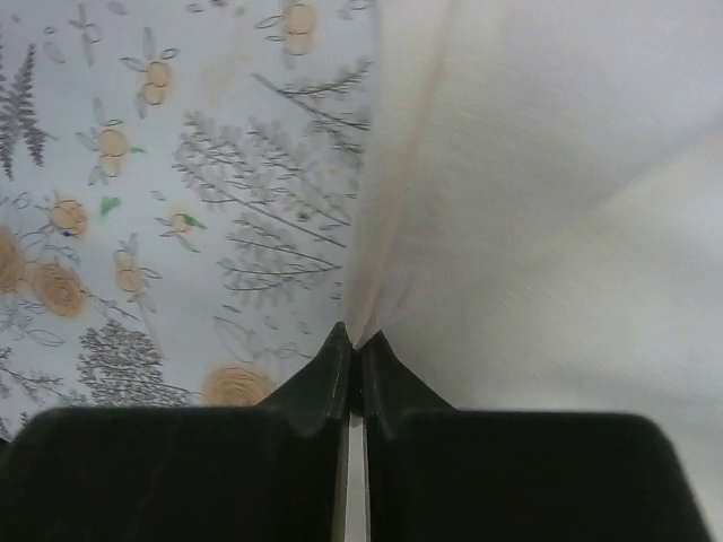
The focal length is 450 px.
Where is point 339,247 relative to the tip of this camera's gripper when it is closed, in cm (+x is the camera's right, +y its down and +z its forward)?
(-0.7, -3.0, 2.6)

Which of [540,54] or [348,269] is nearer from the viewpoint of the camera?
[540,54]

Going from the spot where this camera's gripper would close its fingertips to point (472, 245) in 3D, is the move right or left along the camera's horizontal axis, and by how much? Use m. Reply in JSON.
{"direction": "right", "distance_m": 0.042}

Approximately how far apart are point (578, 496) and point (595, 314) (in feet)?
0.48

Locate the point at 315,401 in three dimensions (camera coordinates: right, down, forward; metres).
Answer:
(-0.009, 0.023, 0.083)

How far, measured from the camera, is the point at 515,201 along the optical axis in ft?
0.51

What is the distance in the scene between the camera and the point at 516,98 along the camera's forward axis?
0.15 metres

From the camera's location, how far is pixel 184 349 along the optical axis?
20.8 cm

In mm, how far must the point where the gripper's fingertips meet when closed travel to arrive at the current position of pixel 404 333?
36

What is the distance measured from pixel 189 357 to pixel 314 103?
12.9cm

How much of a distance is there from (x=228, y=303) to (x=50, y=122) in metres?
0.11

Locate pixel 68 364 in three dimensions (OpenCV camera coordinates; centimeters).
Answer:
(-15.2, 4.6, 22.8)

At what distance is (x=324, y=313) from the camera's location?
0.608 ft

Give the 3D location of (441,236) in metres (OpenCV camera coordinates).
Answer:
(0.029, -0.015, 0.166)

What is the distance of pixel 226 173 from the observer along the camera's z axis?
0.18 m

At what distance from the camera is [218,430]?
34 millimetres

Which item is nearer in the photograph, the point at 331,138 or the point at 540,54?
the point at 540,54

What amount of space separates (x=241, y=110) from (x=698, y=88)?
15.3 centimetres

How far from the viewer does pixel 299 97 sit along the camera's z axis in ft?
0.53

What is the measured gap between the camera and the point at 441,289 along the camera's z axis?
0.561 ft

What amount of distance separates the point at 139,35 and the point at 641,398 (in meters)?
0.23

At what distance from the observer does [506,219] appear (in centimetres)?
15.8

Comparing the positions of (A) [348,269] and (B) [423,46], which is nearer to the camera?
(B) [423,46]

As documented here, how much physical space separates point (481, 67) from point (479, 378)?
0.376 ft

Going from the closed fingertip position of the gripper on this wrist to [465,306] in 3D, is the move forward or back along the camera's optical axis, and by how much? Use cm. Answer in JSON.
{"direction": "forward", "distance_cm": 2.1}
